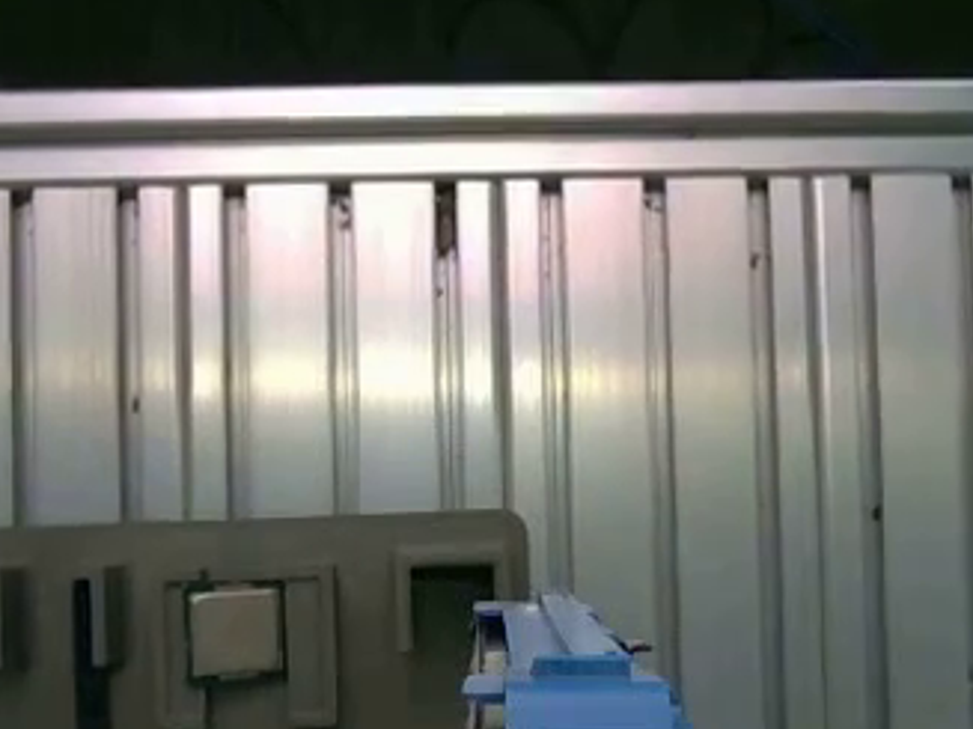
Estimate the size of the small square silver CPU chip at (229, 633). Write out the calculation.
Actual size ≈ 3.1 cm
Endpoints: (191, 633), (281, 633)
Apparent size = 281 − 191 = 90 px
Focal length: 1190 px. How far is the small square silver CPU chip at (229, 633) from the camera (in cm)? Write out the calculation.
Distance from the camera = focal length × actual size / apparent size = 1190 × 3.1 / 90 = 41.0 cm
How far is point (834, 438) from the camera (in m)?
0.45
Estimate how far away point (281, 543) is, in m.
0.43
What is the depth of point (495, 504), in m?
0.45
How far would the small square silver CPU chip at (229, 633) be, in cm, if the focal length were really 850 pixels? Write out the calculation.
Distance from the camera = focal length × actual size / apparent size = 850 × 3.1 / 90 = 29.3 cm
